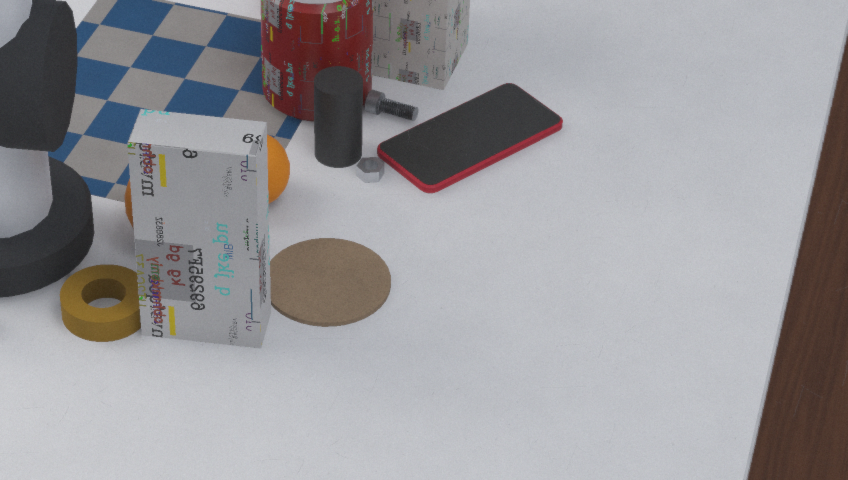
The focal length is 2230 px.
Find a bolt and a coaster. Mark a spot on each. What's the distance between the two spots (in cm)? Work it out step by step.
Bolt: at (388, 106), depth ~ 178.9 cm
Coaster: at (328, 282), depth ~ 163.7 cm
Difference across the image ~ 14.5 cm
Depth difference = 178.9 - 163.7 = 15.2 cm
Straight-line distance = sqrt(difference across the image**2 + depth difference**2) = sqrt(14.5**2 + 15.2**2) = 21.0 cm
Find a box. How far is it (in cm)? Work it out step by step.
Pixel: (201, 227)
Opposite edges: (134, 230), (268, 226)
Size in the image = sqrt((268 - 134)**2 + (230 - 226)**2) = 134 px
True size ~ 9.2 cm
Distance from the camera = focal length * true size / size in the image = 2230 * 9.2 / 134 = 153.1 cm
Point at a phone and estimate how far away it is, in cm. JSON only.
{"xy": [469, 137], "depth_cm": 176.7}
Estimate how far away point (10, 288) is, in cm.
161.2
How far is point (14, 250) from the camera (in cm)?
160.8
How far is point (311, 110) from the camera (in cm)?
177.6
